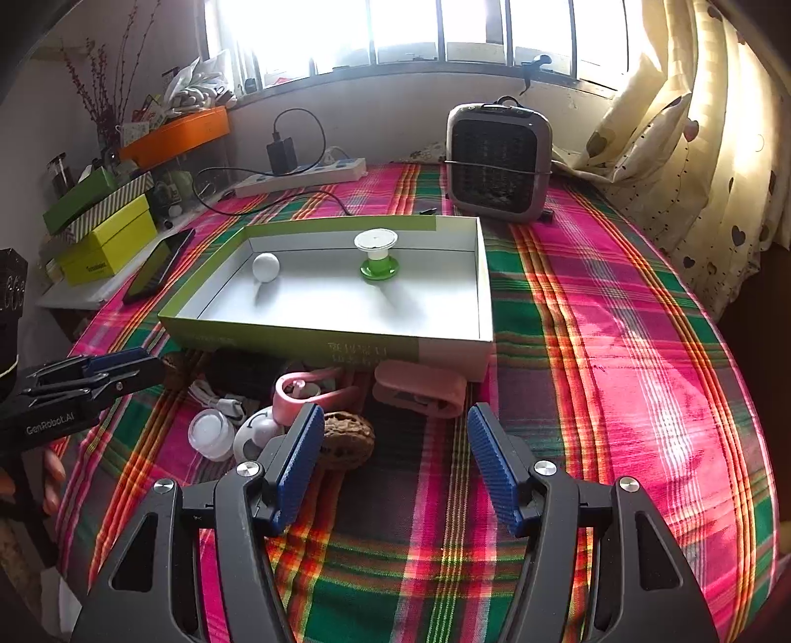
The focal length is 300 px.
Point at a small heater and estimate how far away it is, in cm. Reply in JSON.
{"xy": [498, 161], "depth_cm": 26.7}
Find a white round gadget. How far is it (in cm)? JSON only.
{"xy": [265, 264], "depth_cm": 24.9}
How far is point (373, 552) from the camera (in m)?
0.109
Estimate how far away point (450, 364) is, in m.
0.157
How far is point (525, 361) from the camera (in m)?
0.177
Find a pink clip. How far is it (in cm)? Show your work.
Position in the image: (432, 391)
Edge pixels: (376, 381), (465, 398)
Apparent size = √((465 − 376)² + (398 − 381)²) = 91 px
True size ≈ 4.5 cm
Distance from the camera = focal length × true size ÷ apparent size = 300 × 4.5 ÷ 91 = 14.8 cm
